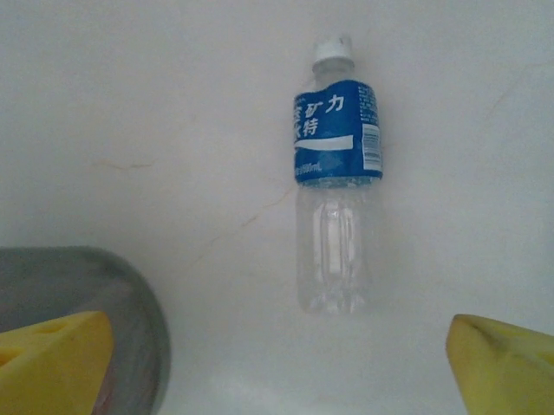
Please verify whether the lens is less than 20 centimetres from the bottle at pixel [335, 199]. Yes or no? no
